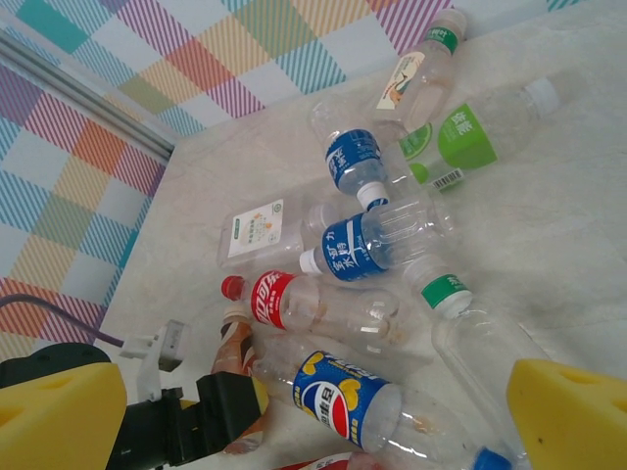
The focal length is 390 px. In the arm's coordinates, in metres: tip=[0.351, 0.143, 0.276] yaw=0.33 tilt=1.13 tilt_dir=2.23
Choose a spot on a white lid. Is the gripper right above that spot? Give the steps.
White lid: pixel (373, 191)
Where the gripper would land: (522, 443)
Offset right in the picture ≈ -0.074 m
Offset up in the picture ≈ 0.239 m
Picture right, in the arm's axes = (cos(yaw), sin(yaw)) = (cos(0.33), sin(0.33)) = (0.946, 0.324)
Picture up, in the arm's axes = (-sin(yaw), cos(yaw)) = (-0.324, 0.946)
Move = offset right × picture right + offset up × picture up = -0.074 × (0.946, 0.324) + 0.239 × (-0.324, 0.946) = (-0.147, 0.202) m
New position = tip + move = (0.351, 0.143) + (-0.147, 0.202) = (0.204, 0.345) m
Distance to move = √((-0.147)² + 0.202²) = 0.250 m
Lined up (within 0.02 m)? 0.250 ≥ 0.02, so no
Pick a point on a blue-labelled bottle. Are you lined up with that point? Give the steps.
Blue-labelled bottle: pixel (377, 240)
Where the gripper would land: (522, 443)
Offset right in the picture ≈ -0.069 m
Offset up in the picture ≈ 0.168 m
Picture right, in the arm's axes = (cos(yaw), sin(yaw)) = (cos(0.33), sin(0.33)) = (0.946, 0.324)
Picture up, in the arm's axes = (-sin(yaw), cos(yaw)) = (-0.324, 0.946)
Move = offset right × picture right + offset up × picture up = -0.069 × (0.946, 0.324) + 0.168 × (-0.324, 0.946) = (-0.120, 0.137) m
New position = tip + move = (0.351, 0.143) + (-0.120, 0.137) = (0.231, 0.280) m
Distance to move = √((-0.120)² + 0.137²) = 0.182 m
Lined up (within 0.02 m)? 0.182 ≥ 0.02, so no
